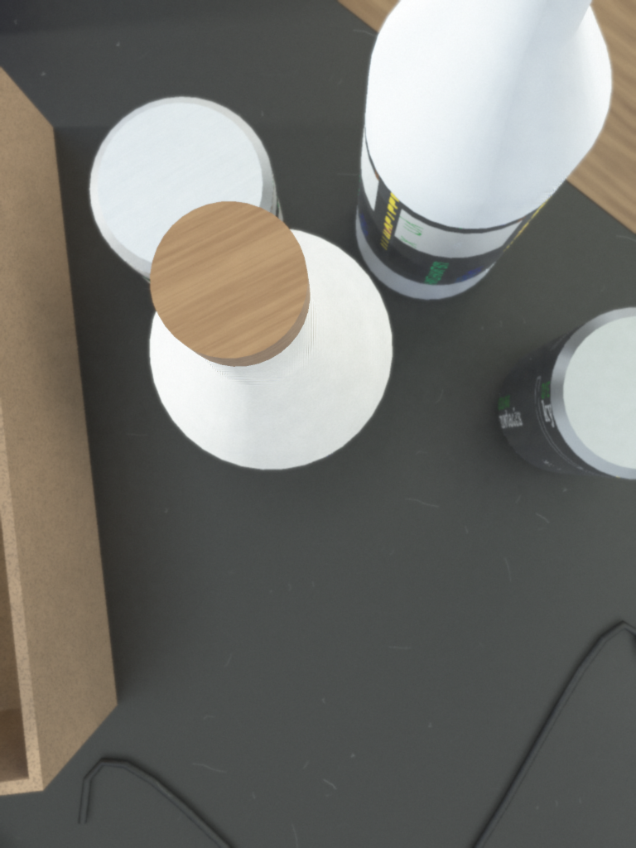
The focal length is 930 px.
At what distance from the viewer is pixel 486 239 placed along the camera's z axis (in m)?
0.347

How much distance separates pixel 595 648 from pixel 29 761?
0.274 meters

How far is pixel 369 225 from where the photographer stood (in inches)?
15.94

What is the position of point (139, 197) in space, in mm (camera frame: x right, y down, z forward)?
(-71, -90, 370)

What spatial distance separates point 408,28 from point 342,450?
0.243 metres

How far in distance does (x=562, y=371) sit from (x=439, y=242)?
6.8cm

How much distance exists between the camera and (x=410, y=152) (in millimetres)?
286

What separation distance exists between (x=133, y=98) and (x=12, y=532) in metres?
0.246

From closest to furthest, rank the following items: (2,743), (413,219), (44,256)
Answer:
(413,219) → (2,743) → (44,256)

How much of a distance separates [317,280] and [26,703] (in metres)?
0.210

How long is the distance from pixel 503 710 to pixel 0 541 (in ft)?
0.886

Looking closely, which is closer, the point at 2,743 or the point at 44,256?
the point at 2,743

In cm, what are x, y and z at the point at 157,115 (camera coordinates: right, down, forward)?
(-6.4, -12.3, 37.1)

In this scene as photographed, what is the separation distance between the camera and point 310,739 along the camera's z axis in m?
0.471

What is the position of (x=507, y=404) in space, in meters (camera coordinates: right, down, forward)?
(0.091, -0.009, 0.446)

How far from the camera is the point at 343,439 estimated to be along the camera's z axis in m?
0.286

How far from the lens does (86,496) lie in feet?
1.520

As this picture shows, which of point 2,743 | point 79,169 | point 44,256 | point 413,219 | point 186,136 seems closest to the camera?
point 413,219

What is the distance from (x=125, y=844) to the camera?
0.471m

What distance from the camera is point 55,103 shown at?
48.4 centimetres

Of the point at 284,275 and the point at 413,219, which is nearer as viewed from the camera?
the point at 284,275

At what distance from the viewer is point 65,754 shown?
0.384m

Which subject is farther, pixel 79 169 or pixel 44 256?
pixel 79 169
